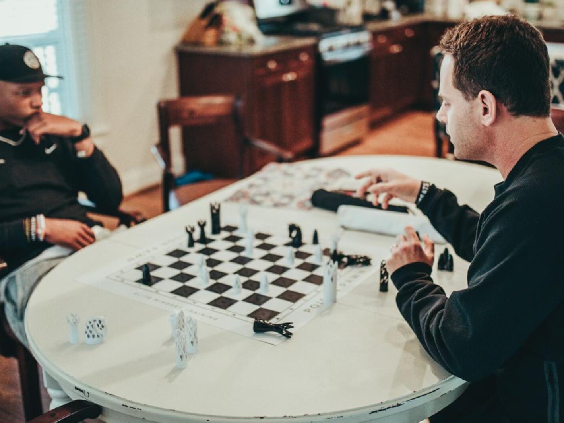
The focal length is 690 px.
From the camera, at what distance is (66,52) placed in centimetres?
401

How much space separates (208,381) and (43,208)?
1240 millimetres

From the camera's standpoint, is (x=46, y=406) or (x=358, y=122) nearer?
(x=46, y=406)

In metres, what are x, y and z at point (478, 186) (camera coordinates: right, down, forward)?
(0.68, -0.09, 2.36)

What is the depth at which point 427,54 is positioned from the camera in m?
6.77

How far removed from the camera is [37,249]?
2206 mm

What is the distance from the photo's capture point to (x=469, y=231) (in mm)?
1765

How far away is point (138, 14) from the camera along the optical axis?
431cm

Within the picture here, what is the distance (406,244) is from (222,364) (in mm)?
487

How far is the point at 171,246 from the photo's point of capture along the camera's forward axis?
6.47 ft

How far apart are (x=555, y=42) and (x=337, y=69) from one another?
2.22m

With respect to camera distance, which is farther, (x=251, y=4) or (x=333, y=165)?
(x=251, y=4)

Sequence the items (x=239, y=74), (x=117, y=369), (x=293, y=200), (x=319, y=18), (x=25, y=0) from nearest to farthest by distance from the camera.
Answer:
1. (x=117, y=369)
2. (x=293, y=200)
3. (x=25, y=0)
4. (x=239, y=74)
5. (x=319, y=18)

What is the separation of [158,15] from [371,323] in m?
3.45

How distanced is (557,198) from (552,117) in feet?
5.07

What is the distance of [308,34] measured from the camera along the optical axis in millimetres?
4956

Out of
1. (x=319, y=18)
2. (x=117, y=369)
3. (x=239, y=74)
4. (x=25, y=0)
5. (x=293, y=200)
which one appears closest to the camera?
(x=117, y=369)

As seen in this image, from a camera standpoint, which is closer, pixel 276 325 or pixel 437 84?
pixel 276 325

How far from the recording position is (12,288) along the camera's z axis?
77.5 inches

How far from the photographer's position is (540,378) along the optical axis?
4.13 feet

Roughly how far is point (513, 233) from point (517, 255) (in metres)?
0.04

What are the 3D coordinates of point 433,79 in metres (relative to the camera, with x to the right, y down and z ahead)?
(0.96, -0.84, 4.29)

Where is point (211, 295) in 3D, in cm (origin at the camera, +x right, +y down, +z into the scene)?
(-17, 20, 167)
